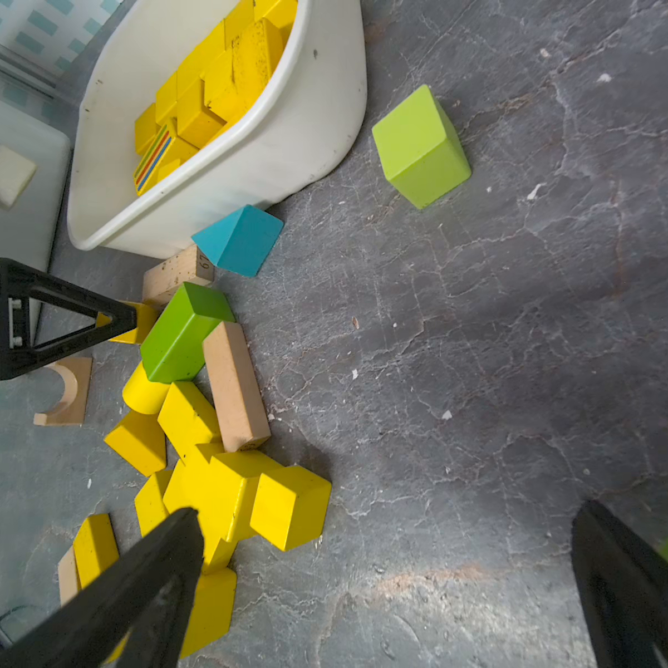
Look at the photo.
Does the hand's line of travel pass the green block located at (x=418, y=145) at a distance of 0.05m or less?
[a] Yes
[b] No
[b]
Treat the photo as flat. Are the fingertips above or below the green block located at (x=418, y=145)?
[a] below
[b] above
[a]
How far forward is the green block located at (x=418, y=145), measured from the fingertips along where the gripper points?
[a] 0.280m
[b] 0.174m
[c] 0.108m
[c]
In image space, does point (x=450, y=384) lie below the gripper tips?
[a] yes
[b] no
[b]
